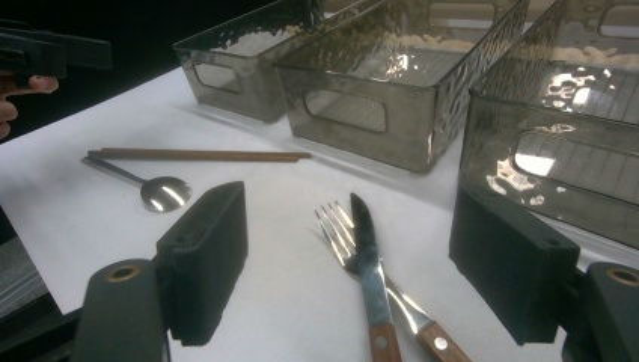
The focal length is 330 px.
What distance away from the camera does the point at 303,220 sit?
0.818 ft

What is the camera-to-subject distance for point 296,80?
28.7 cm

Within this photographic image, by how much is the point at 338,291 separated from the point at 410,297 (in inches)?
1.68

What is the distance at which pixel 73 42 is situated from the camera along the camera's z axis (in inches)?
11.61

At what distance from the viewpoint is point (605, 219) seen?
0.612ft

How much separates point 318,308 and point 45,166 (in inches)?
14.68

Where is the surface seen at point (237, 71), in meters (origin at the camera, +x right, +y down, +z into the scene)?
(-0.086, -0.116, 0.346)

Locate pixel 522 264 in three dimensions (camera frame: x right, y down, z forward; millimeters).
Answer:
(40, 16, 64)

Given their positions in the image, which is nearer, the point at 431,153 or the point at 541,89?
the point at 431,153

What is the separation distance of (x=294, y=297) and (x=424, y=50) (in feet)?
1.300

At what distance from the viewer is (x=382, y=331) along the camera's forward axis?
0.166 meters

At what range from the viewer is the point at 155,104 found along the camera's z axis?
0.459m

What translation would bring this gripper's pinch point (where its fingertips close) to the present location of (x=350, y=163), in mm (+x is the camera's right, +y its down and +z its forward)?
(19, -22, 180)

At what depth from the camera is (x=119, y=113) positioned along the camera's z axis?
1.488 ft

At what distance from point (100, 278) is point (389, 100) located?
0.211m

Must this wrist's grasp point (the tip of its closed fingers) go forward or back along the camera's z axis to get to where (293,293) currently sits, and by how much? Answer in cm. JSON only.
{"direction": "forward", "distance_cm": 9.1}

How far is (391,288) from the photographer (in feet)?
0.633

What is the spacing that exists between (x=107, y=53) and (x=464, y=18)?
41.1 cm

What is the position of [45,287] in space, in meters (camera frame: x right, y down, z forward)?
(-0.212, 0.083, 0.253)

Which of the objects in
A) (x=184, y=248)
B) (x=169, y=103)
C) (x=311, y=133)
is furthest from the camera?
(x=169, y=103)

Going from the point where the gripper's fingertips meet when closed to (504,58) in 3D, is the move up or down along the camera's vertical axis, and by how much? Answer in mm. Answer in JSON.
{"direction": "up", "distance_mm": 94}

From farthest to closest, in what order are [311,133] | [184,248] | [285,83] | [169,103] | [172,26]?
[172,26]
[169,103]
[311,133]
[285,83]
[184,248]

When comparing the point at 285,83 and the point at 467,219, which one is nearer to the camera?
the point at 467,219

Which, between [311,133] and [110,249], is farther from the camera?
[311,133]

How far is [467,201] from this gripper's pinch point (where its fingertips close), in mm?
42

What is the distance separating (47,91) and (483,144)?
0.366 metres

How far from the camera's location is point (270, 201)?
272mm
